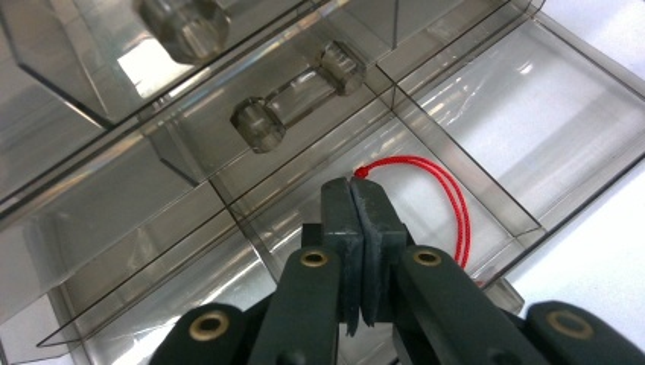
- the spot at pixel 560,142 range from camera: 125 millimetres
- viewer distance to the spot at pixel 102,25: 51 millimetres
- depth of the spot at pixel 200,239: 130 millimetres
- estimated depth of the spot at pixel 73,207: 75 millimetres
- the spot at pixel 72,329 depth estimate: 123 millimetres
